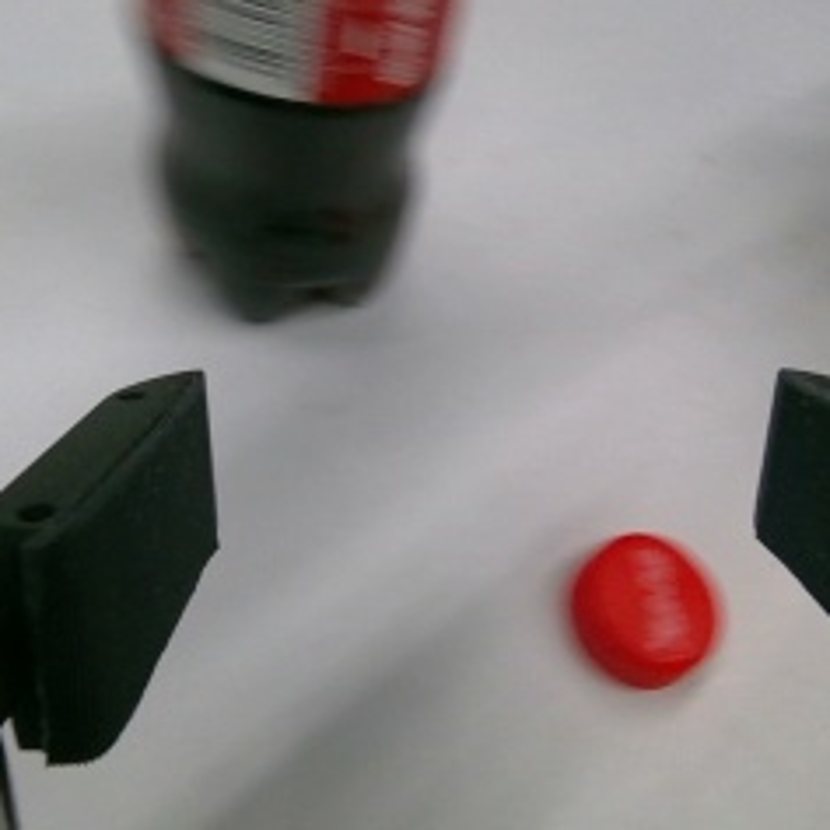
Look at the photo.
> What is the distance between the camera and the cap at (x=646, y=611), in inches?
6.2 in
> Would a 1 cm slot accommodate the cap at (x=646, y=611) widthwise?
no
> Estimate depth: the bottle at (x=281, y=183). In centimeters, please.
15.6 cm
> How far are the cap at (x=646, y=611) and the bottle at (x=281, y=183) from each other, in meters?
0.116 m
